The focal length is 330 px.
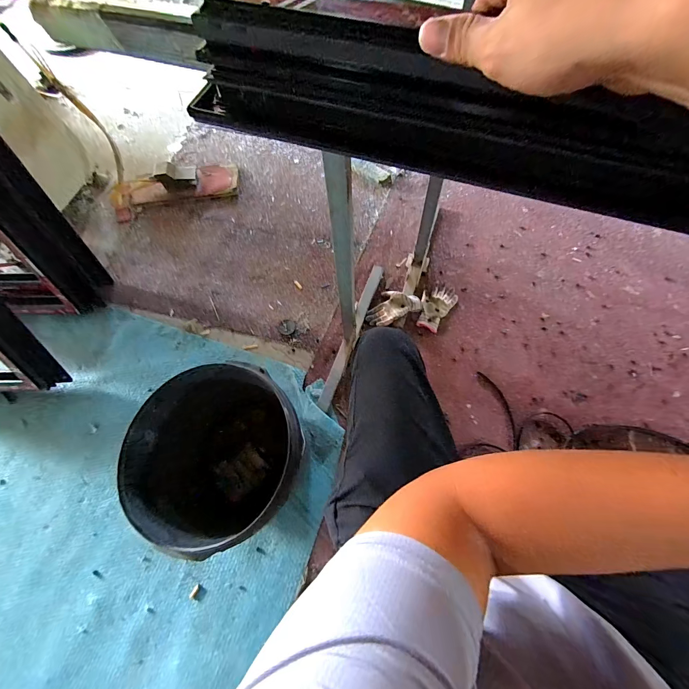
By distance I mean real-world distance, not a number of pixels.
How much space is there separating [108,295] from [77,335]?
20.5 cm

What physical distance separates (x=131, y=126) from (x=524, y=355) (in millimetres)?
2158

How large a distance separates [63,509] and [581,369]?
1740 mm

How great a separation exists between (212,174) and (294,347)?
3.128 ft

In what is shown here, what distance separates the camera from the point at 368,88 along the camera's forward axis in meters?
0.255

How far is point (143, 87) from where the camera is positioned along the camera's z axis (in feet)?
5.901

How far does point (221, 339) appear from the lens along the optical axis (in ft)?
3.987

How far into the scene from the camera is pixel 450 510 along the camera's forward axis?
0.221 m

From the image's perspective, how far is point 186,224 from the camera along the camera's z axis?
1.444 m

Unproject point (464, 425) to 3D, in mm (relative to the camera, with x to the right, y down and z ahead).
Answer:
(387, 263, 1053)

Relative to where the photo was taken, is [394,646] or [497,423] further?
[497,423]

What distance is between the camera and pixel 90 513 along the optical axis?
103.7 centimetres

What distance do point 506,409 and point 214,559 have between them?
1.004 m

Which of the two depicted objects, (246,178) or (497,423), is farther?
(246,178)

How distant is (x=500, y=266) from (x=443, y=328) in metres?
0.372

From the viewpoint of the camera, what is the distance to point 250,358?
1.152 metres

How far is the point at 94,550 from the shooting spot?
3.262ft

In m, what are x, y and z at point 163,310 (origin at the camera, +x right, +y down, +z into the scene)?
(-0.701, -0.133, 1.262)

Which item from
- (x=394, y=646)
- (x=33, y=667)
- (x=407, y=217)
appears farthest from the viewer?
(x=407, y=217)

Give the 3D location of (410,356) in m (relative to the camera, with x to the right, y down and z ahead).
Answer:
(0.113, 0.020, 0.556)

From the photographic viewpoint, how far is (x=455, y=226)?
139.3 centimetres

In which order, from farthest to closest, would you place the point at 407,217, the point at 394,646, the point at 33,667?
the point at 407,217 → the point at 33,667 → the point at 394,646
